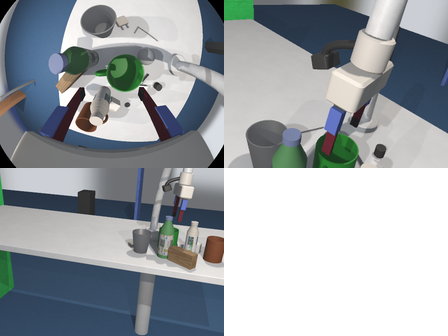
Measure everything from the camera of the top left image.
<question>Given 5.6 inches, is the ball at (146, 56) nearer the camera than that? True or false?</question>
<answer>False</answer>
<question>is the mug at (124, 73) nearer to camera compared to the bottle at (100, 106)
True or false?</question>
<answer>False</answer>
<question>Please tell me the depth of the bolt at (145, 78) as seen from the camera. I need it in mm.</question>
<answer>Looks like 262 millimetres.</answer>
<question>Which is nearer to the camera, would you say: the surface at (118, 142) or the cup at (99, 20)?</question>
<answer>Closer: the cup at (99, 20)</answer>
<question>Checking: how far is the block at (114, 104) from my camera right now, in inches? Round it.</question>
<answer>Around 11 inches.</answer>
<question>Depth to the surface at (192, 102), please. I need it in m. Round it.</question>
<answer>It's 1.12 metres away.</answer>
